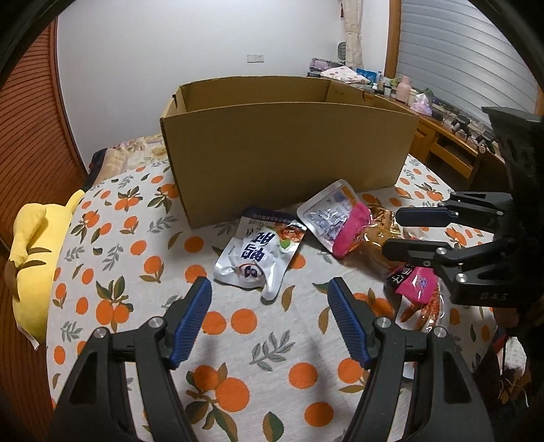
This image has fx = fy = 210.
Where along the depth axis is the spot at (143, 290), counting from the camera (mm)? Answer: 159
Roughly how much farther back than the orange-print cloth @ (143, 258) is the spot at (369, 183) (mm)? Answer: 76
The spot at (265, 216) and the spot at (217, 391): which is further from the camera? Answer: spot at (265, 216)
Depth of the spot at (239, 174) from the viewer (mm)? Answer: 183
